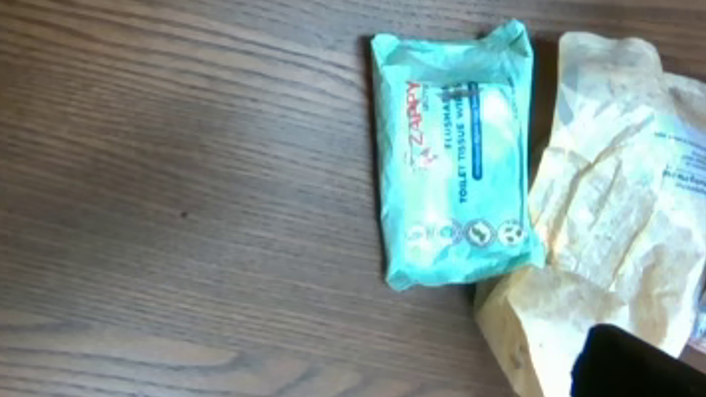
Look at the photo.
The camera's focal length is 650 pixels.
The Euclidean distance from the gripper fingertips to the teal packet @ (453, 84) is 0.235 metres.
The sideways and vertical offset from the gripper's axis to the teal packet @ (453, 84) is 0.089 metres to the right and 0.045 metres down.
